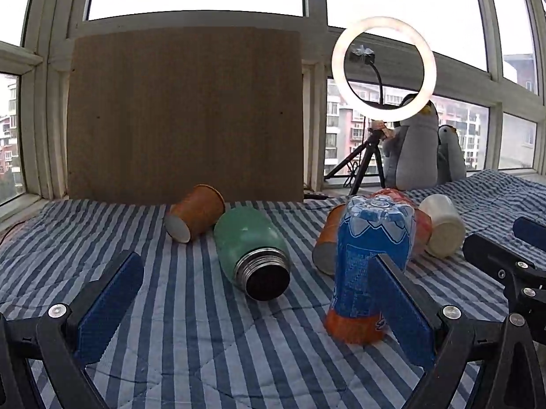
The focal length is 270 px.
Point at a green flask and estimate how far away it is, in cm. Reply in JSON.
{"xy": [253, 252], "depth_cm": 25.9}
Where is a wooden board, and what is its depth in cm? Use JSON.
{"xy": [169, 111], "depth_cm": 55.9}
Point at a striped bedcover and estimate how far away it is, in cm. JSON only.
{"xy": [201, 364], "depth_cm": 17.7}
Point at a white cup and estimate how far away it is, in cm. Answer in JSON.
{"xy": [447, 222], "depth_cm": 31.5}
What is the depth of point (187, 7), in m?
0.589
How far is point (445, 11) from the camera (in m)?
0.714
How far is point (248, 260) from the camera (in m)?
0.256
